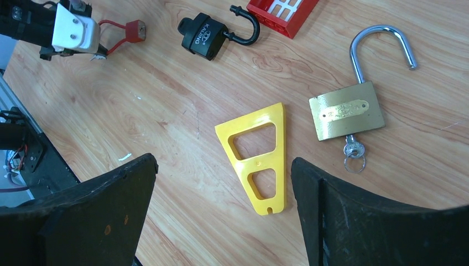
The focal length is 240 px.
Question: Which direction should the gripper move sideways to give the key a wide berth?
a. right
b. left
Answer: b

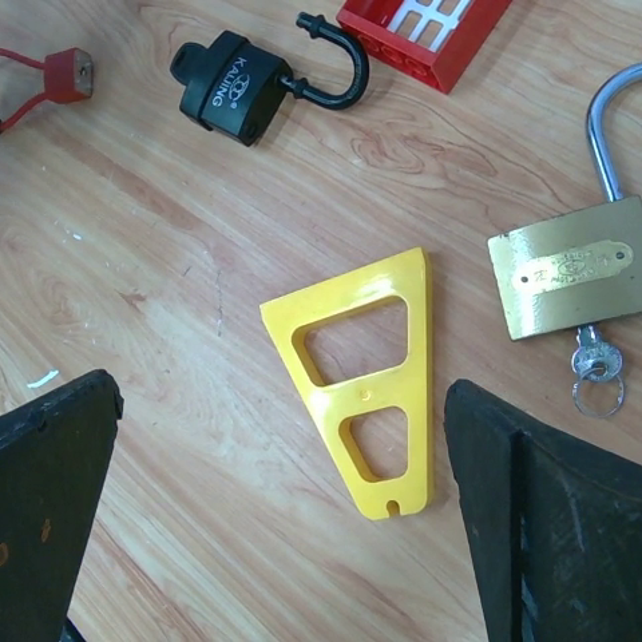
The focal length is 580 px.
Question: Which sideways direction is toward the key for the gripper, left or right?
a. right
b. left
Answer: a

